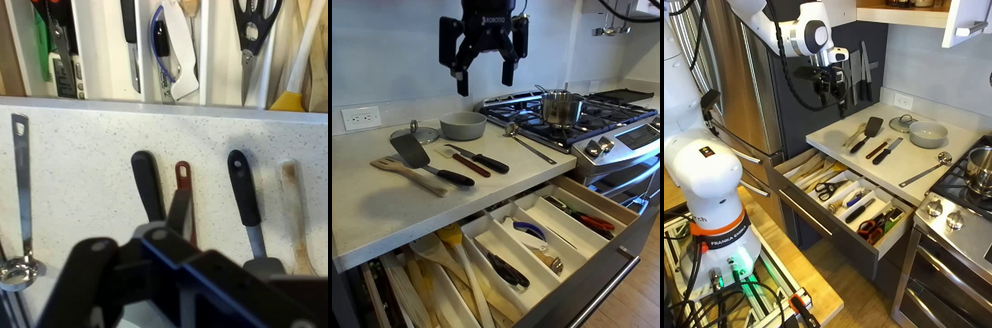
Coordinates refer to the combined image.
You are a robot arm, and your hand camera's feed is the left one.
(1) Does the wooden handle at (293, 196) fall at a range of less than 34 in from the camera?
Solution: yes
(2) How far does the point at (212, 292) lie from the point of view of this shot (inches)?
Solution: Around 3.2 in.
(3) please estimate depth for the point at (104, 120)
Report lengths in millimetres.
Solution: Estimated at 440 mm.
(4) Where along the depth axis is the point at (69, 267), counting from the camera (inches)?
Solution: 4.1 in, roughly.
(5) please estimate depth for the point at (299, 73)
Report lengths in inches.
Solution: The camera is 17.6 in from the point at (299, 73).
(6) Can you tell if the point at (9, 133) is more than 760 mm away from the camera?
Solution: no
